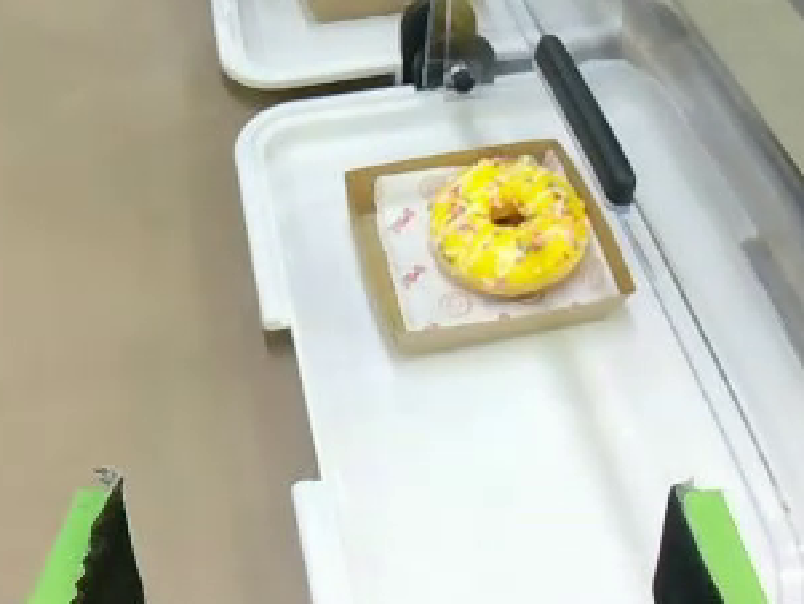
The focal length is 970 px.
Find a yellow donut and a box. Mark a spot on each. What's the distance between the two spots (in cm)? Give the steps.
Yellow donut: pixel (508, 223), depth ~ 57.1 cm
Box: pixel (532, 316), depth ~ 52.8 cm
Offset in the image plane ~ 5.2 cm
Depth offset = 57.1 - 52.8 = 4.3 cm
Distance = sqrt(offset in the image plane**2 + depth offset**2) = sqrt(5.2**2 + 4.3**2) = 6.7 cm
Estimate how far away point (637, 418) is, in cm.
49.8
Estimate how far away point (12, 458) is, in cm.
50.5
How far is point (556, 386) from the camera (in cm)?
51.6
